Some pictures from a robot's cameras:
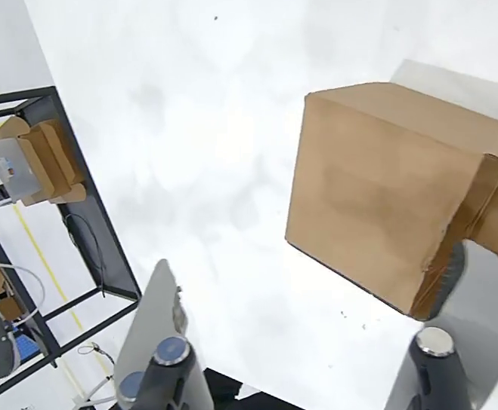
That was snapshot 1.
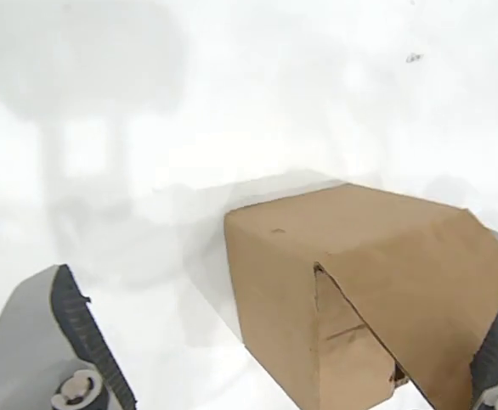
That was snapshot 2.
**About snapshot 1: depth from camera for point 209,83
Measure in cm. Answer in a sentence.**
It's about 32.1 cm away.

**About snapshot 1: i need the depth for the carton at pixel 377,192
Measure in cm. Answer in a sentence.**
It's roughly 15.0 cm from the lens.

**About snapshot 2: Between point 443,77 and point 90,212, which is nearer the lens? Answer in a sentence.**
Point 90,212 is nearer the lens.

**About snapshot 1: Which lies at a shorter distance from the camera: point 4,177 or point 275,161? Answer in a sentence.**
The nearer one is point 275,161.

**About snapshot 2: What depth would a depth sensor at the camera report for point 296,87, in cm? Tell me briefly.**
About 21.4 cm.

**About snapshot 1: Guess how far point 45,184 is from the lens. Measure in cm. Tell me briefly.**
Roughly 130.3 cm from the viewpoint.

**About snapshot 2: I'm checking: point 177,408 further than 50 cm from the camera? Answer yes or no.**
No

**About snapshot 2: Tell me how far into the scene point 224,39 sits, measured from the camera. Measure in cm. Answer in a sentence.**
The camera is 19.6 cm from point 224,39.

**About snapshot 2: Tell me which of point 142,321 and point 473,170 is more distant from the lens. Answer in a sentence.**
Point 473,170 is deeper.

